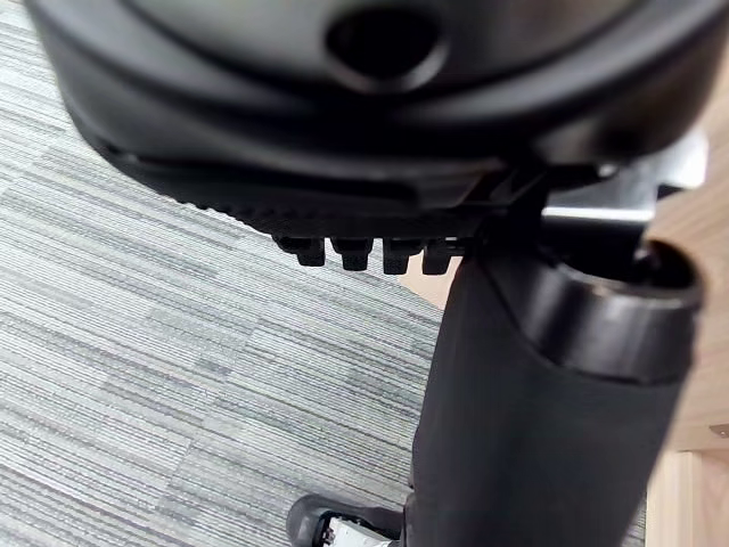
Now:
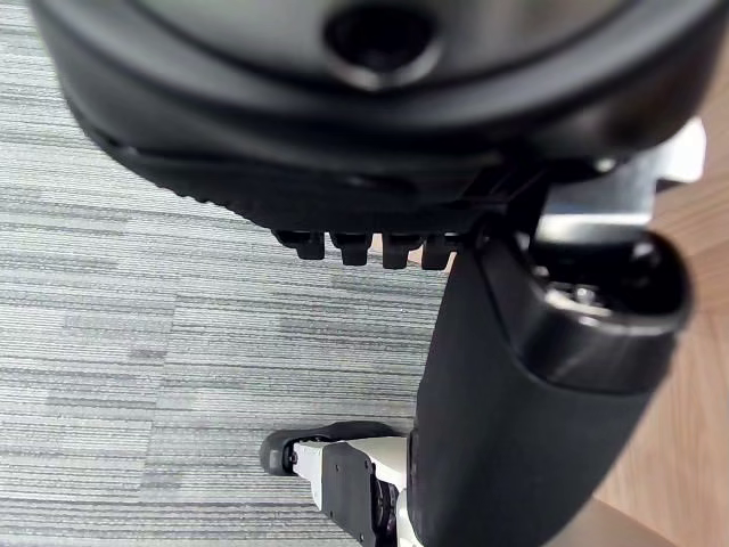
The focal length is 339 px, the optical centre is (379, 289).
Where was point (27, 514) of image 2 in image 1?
[34, 500]
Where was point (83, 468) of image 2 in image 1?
[107, 469]
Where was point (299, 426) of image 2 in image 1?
[337, 497]
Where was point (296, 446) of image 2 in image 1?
[335, 522]
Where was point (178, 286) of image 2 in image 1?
[264, 309]
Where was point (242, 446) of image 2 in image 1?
[271, 499]
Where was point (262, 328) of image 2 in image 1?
[329, 374]
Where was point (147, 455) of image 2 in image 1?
[174, 475]
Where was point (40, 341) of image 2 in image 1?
[121, 325]
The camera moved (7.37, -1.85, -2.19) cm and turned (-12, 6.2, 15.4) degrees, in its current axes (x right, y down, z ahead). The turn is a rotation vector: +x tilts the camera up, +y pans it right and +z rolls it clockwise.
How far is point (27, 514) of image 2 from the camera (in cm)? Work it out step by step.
Same point in image 1: (34, 500)
Lens distortion: too large to triangulate
Depth by eye ≈ 42.2 cm
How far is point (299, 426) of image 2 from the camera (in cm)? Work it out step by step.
Same point in image 1: (337, 497)
Lens distortion: small
With the camera's turn undone = (337, 497) rotated by (12, -6.2, -15.4) degrees = (349, 419)
Shift in x = 349 - 299 = 50 px
Pixels from centre = 349 - 379 = -30 px
Depth = (focal length × move right - pixels from centre × move ahead) / shift = (339 × 7.37 - (-30) × (-2.19)) / 50 = (2498.43 - 65.7) / 50 = 2432.73 / 50 = 48.7 cm
